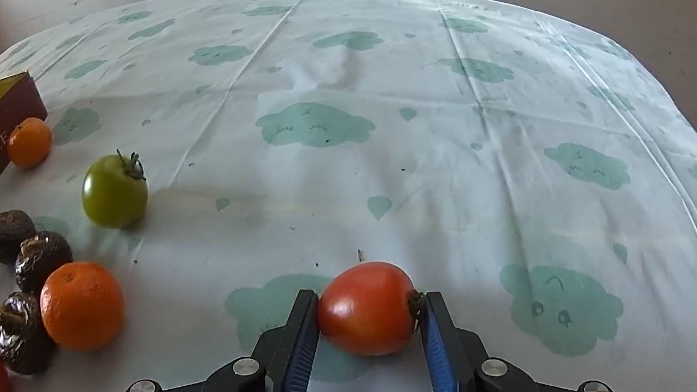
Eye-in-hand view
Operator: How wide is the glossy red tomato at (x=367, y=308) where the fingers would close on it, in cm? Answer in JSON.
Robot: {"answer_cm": 3.1}
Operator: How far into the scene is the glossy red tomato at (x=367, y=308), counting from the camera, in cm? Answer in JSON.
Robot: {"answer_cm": 10.3}
